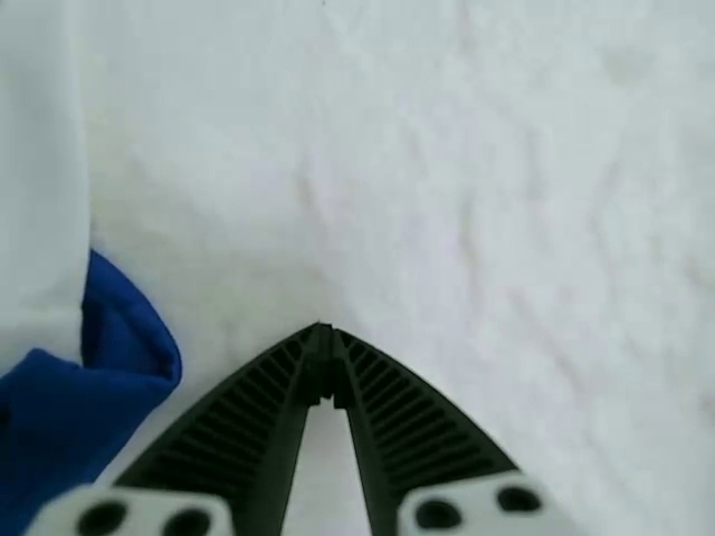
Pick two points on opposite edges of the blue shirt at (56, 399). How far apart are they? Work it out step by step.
Real size: about 3.0 cm
Endpoints: (13, 368), (121, 447)
Size in pixels = sqrt((121 - 13)^2 + (447 - 368)^2) = 134 px
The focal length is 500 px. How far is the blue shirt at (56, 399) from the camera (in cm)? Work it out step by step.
Depth = focal length * real size / size in pixels = 500 * 3.0 / 134 = 11.2 cm
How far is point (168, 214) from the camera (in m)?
0.12
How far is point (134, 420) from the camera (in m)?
0.12
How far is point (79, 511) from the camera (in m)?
0.07
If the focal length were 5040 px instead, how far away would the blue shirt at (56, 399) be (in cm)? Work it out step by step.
Depth = focal length * real size / size in pixels = 5040 * 3.0 / 134 = 112.8 cm
